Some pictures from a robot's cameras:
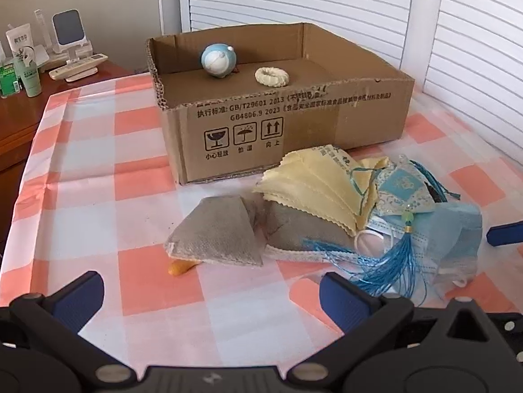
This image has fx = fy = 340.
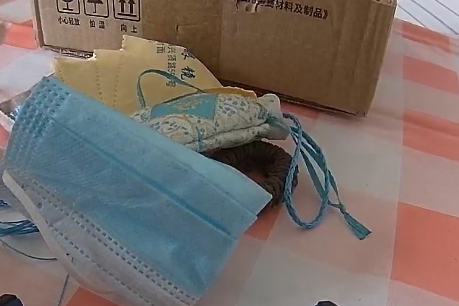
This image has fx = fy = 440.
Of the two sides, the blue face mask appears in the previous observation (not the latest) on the right.
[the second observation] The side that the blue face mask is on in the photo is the left.
